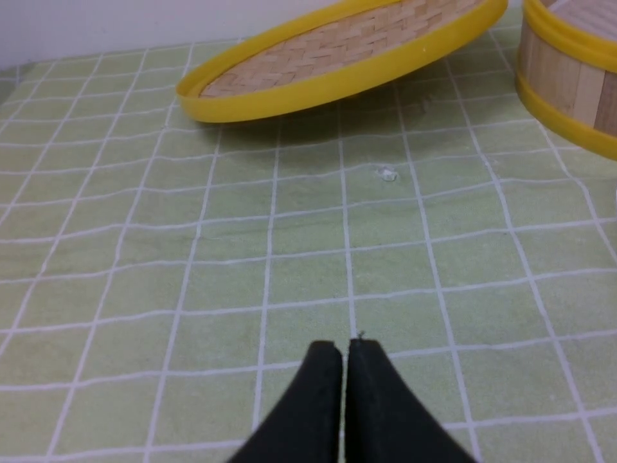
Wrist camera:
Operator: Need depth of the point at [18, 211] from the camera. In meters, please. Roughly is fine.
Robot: About 0.42 meters.
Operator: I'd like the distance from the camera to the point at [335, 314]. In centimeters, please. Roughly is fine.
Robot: About 31 centimeters.
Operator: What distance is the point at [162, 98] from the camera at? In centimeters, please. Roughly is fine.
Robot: About 53 centimeters.
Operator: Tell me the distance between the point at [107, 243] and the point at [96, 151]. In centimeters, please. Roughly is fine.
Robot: About 12 centimeters.
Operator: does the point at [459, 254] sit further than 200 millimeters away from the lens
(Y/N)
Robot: Y.
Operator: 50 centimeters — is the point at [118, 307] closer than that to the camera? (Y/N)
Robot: Y.
